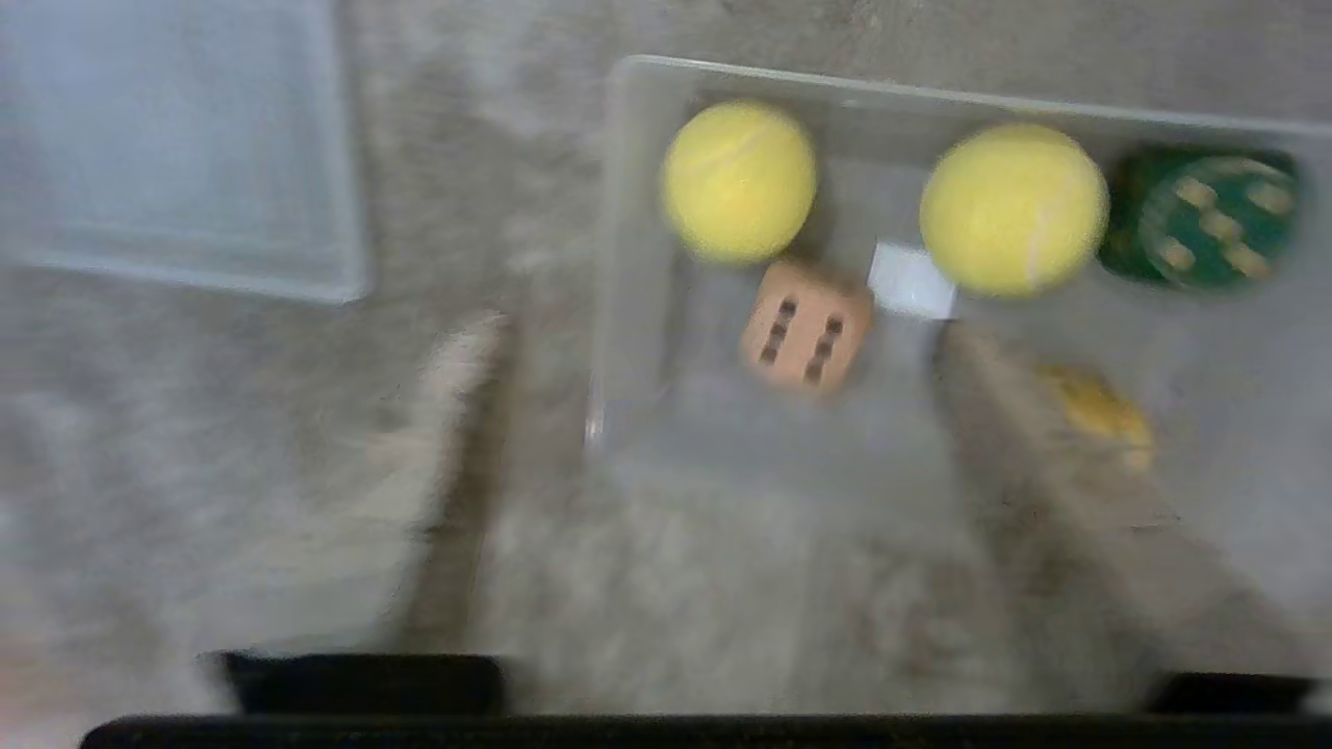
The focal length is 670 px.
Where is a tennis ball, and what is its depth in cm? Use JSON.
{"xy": [737, 170], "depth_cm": 27.9}
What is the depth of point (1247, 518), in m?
0.33
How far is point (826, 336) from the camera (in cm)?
30.9
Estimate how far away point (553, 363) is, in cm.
41.3
